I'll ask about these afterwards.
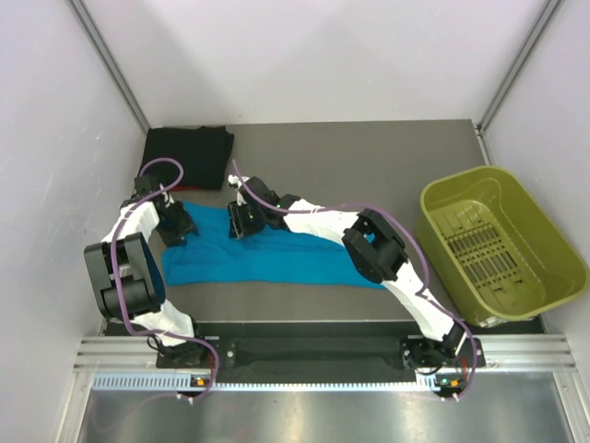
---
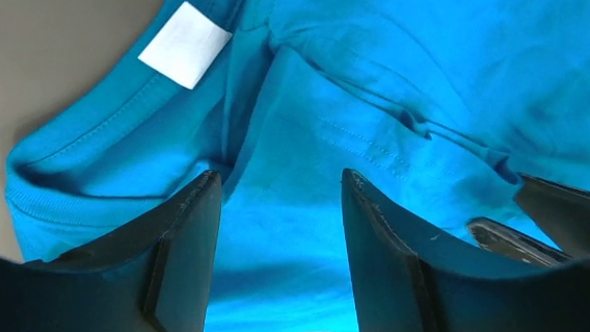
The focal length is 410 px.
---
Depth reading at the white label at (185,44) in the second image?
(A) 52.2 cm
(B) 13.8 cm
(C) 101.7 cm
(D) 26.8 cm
(B)

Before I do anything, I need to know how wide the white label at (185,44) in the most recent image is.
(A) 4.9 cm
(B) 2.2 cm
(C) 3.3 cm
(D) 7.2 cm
(B)

